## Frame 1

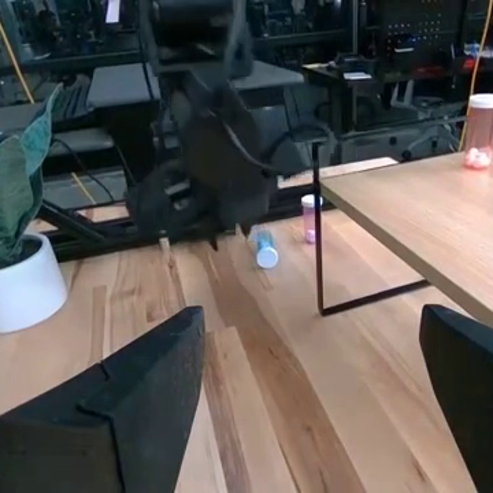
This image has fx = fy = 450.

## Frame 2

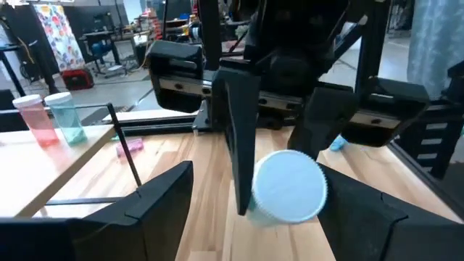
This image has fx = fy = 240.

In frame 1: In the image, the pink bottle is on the right.
